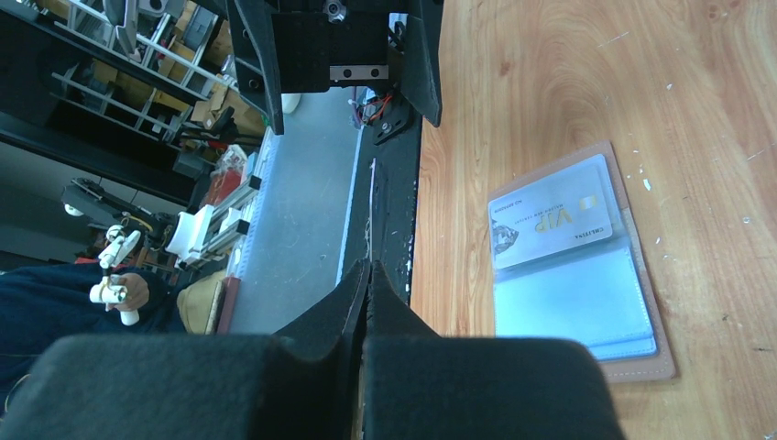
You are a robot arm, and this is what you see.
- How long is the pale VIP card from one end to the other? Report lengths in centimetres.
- around 8.5 cm
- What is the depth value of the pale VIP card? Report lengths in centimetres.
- around 27.9 cm
